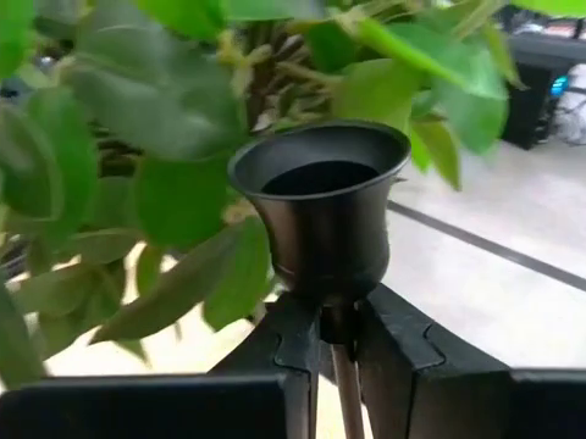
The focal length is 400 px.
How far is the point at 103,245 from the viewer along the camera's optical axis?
0.122 metres

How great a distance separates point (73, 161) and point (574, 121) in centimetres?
300.8

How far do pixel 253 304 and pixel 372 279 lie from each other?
7.5 cm

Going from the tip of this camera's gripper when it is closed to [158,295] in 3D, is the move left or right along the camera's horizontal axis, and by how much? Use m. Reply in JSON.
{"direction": "left", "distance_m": 0.048}

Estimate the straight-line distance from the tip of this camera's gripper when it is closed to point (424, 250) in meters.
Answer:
1.747

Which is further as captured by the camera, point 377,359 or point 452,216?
point 452,216

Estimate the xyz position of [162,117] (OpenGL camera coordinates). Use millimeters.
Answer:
(-30, 24, -93)

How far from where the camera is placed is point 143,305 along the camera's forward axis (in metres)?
0.102

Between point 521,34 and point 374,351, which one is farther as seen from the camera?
point 521,34

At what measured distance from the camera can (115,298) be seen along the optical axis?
12.7 centimetres

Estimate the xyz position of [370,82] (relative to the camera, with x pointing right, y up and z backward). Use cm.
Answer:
(2.3, 4.1, -11.9)

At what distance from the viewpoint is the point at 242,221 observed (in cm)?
12.5

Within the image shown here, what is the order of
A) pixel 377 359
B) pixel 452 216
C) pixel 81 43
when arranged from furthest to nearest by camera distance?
1. pixel 452 216
2. pixel 81 43
3. pixel 377 359

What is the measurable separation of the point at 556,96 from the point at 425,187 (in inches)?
37.71

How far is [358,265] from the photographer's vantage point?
0.076m

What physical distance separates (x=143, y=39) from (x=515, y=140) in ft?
8.964

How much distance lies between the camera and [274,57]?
0.121 m

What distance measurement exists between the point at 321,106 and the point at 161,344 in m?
0.236

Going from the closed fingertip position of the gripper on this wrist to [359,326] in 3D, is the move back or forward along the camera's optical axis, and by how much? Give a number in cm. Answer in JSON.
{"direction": "back", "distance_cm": 2.1}

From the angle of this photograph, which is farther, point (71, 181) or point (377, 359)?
point (71, 181)

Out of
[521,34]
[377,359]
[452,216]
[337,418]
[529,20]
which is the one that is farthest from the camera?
[529,20]

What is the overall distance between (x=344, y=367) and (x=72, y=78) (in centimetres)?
9.6

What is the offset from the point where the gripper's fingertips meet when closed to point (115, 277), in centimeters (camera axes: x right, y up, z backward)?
(-7.0, 0.0, -1.9)

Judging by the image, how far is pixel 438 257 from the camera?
171.3cm

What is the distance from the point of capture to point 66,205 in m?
0.100

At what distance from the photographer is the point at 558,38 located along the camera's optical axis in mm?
2248

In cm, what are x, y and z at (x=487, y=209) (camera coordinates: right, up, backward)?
(97.6, 5.1, -195.3)
